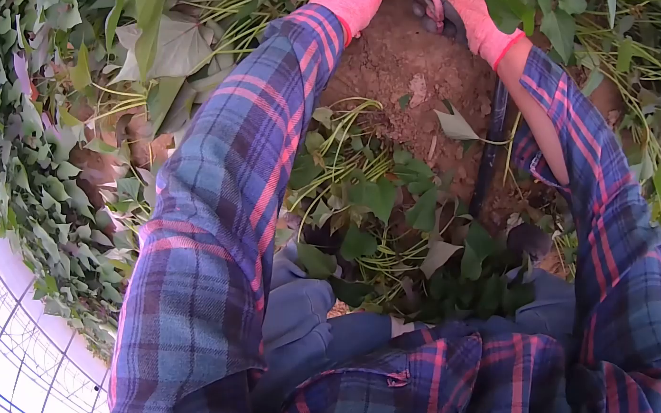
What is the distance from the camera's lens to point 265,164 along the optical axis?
0.191 meters

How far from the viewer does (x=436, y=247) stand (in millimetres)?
383

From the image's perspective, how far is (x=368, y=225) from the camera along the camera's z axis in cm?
55.4

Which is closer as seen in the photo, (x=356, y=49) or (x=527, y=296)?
(x=527, y=296)

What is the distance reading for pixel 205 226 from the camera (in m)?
0.149

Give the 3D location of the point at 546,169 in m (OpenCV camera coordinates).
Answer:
(0.250, -0.039, 0.269)

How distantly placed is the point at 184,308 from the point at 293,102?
6.42 inches

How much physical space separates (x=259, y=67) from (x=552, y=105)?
0.272 metres

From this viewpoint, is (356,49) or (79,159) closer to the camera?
(356,49)

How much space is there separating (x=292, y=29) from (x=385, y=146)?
0.825 feet

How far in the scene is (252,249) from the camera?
172mm

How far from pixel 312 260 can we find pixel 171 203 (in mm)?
266

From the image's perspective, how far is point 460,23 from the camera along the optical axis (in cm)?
25.4

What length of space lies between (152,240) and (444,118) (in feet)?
1.142

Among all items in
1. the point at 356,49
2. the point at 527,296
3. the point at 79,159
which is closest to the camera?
the point at 527,296

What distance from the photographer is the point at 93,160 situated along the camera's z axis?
621 mm

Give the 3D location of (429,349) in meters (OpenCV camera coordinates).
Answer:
(0.075, 0.106, 0.191)

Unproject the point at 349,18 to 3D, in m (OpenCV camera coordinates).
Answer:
(0.022, -0.188, 0.252)

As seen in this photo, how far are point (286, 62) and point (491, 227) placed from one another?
47.0 centimetres

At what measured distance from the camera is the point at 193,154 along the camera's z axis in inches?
6.79

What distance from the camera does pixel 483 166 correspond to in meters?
0.427

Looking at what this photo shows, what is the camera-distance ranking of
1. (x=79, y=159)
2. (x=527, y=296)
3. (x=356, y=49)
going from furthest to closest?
(x=79, y=159), (x=356, y=49), (x=527, y=296)
